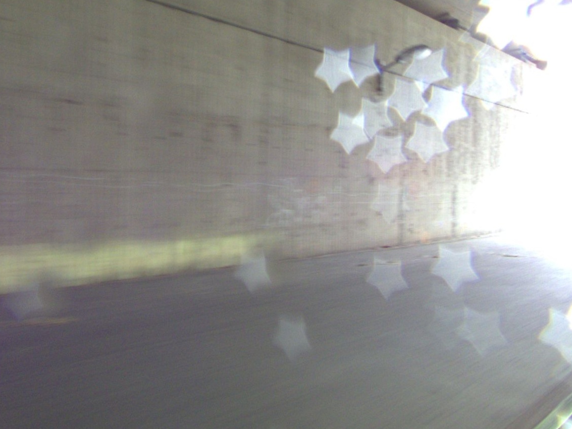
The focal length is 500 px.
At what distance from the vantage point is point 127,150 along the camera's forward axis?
659 cm

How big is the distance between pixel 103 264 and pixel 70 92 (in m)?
2.19

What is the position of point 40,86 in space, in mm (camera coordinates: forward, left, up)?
(5586, 2936, 1478)

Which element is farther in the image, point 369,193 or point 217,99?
point 369,193

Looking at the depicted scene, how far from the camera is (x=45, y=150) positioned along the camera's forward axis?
18.7 ft

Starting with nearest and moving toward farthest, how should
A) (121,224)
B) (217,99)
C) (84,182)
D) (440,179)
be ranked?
(84,182), (121,224), (217,99), (440,179)

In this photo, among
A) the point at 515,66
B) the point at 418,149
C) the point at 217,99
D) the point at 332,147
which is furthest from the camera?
the point at 515,66

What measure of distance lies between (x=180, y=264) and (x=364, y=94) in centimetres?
575

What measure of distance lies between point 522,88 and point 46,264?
1684 centimetres

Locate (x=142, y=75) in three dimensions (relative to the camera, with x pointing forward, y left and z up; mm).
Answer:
(6690, 1988, 1855)

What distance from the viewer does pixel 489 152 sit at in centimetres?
1605

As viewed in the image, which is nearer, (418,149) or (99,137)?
(99,137)

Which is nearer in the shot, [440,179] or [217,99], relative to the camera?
[217,99]

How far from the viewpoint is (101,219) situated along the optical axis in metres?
6.35

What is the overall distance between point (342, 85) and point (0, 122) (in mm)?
6802

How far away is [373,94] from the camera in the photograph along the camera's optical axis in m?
11.2

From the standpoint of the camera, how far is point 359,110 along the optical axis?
10765 mm

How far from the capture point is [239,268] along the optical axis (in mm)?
7885

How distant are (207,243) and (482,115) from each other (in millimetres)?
10897

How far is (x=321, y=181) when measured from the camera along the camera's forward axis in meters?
9.90

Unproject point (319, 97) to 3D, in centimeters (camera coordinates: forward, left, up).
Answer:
(974, -62, 215)

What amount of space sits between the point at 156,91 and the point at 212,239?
7.87 feet

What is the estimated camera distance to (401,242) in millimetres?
12327
